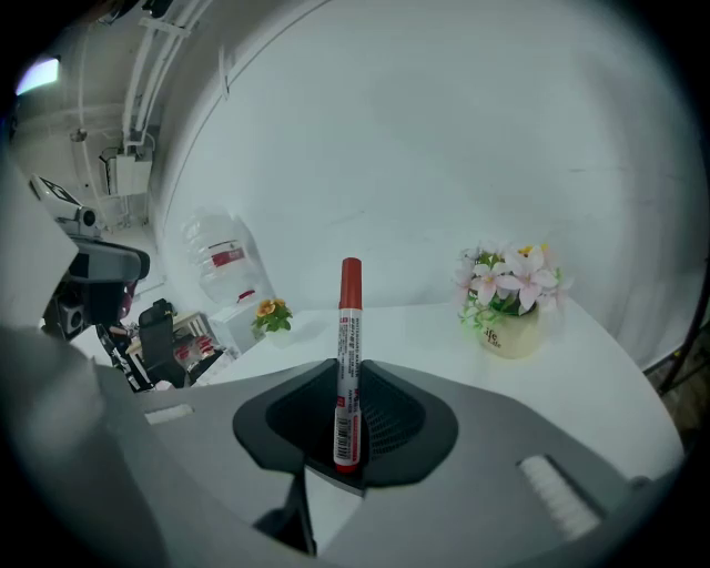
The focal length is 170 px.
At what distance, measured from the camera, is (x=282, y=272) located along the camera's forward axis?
730 mm

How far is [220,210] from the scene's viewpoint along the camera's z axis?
2.129 ft

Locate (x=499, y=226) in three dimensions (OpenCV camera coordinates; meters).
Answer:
(0.378, -0.140, 0.344)

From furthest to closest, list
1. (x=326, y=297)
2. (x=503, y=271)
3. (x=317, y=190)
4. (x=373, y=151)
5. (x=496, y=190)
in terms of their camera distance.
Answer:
(x=326, y=297) → (x=317, y=190) → (x=373, y=151) → (x=496, y=190) → (x=503, y=271)

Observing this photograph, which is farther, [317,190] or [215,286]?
[215,286]

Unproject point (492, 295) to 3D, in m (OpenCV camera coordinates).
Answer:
(0.180, 0.020, 0.183)

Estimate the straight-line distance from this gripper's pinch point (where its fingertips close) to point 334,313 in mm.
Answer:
505

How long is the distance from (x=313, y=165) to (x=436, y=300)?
23.80 inches

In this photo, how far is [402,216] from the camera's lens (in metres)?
0.452

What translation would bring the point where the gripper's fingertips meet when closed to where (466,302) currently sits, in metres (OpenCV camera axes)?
(0.192, -0.017, 0.139)

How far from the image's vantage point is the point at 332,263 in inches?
23.91

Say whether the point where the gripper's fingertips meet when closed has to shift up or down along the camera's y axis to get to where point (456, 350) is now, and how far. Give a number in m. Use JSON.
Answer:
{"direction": "down", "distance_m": 0.079}

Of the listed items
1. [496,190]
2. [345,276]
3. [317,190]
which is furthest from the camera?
[317,190]

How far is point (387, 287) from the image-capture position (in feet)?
1.804

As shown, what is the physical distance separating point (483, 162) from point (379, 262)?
40.7 cm

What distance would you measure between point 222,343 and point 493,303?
3.441ft

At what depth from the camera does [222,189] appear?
0.728 meters

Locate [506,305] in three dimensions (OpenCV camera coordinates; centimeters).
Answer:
(22.0, 3.6, 19.2)

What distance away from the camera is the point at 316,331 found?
0.500 meters

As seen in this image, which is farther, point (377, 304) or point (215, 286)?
point (215, 286)

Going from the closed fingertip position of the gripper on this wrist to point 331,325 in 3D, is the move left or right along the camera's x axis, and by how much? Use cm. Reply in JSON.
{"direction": "left", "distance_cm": 6.7}

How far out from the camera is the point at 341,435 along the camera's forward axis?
89mm

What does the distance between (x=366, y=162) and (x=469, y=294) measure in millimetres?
446

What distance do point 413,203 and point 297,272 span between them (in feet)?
1.682

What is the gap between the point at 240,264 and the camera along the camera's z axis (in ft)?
2.316

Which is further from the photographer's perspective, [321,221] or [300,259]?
[300,259]

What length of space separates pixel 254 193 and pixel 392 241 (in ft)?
2.124
